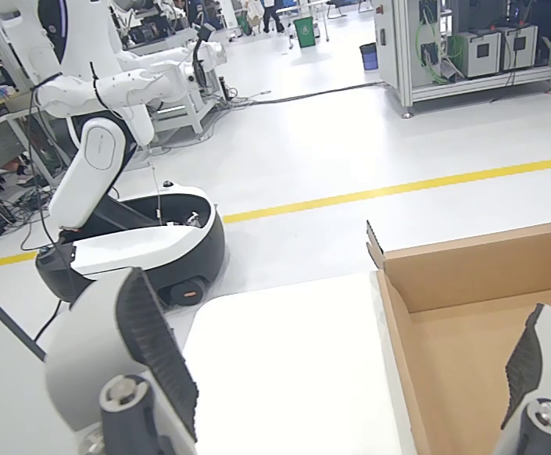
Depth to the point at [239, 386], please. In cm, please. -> 38 centimetres.
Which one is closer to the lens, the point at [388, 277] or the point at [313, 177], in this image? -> The point at [388, 277].
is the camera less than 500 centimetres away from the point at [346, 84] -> Yes.
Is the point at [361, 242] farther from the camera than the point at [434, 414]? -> Yes.
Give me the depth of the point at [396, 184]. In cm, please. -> 206 centimetres.
